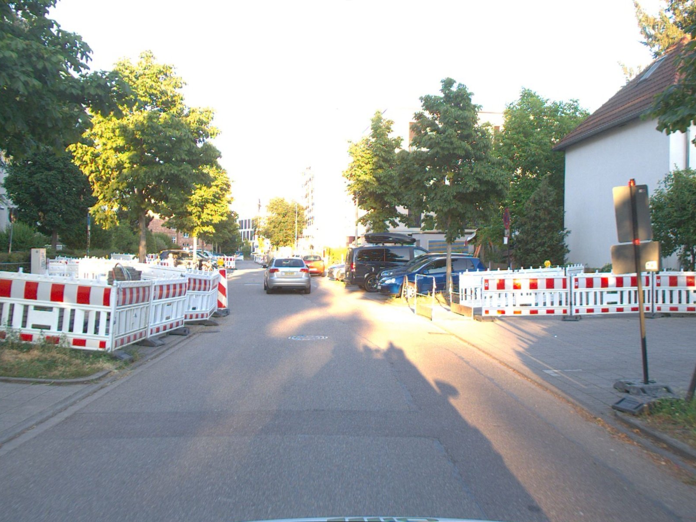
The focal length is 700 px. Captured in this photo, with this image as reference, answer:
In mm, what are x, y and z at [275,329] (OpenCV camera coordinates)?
(-1579, 1405, 15203)

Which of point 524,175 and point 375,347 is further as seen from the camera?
point 524,175

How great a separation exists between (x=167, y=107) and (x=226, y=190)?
76.6 feet

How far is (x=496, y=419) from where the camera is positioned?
6.84m

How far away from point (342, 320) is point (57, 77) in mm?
9586

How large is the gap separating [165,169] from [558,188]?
1987 cm

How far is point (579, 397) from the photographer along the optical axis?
806cm

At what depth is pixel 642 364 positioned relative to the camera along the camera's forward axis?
10.3 meters

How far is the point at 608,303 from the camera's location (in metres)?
20.5

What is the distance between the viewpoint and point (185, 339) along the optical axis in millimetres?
13466

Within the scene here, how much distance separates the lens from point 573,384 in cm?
887

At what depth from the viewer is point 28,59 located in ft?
27.5

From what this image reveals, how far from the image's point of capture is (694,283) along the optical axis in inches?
689

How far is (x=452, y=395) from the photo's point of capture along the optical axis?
8.16 metres

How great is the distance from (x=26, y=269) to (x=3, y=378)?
65.3 feet

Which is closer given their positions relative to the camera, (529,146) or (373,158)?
(529,146)

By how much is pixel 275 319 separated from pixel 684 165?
44.6ft

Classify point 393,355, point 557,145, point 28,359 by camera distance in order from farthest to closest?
point 557,145, point 393,355, point 28,359

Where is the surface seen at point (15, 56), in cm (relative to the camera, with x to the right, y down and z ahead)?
(-377, -222, 796)

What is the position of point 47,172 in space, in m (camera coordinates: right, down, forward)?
(-16.77, -4.75, 39.17)

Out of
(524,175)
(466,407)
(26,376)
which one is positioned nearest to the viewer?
(466,407)

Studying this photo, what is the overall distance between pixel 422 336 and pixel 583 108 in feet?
75.0

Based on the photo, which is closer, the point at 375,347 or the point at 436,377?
the point at 436,377
